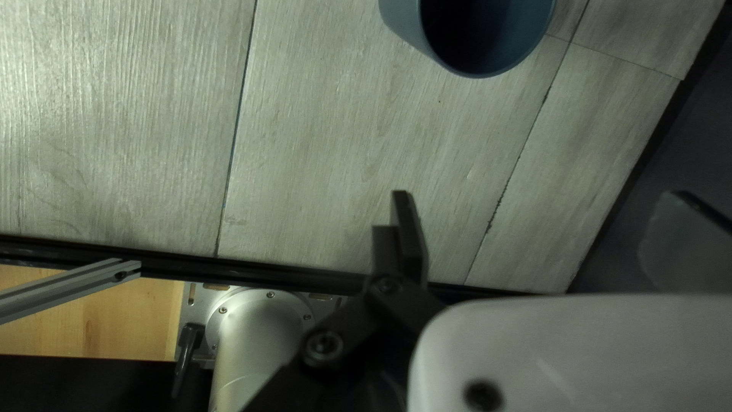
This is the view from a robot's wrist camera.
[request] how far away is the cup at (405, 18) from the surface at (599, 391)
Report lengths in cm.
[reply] around 25.3 centimeters
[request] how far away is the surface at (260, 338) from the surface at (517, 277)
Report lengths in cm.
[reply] around 34.3 centimeters
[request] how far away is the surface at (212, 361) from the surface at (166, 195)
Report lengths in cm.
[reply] around 21.9 centimeters
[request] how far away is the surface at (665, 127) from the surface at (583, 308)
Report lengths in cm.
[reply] around 52.9 centimeters
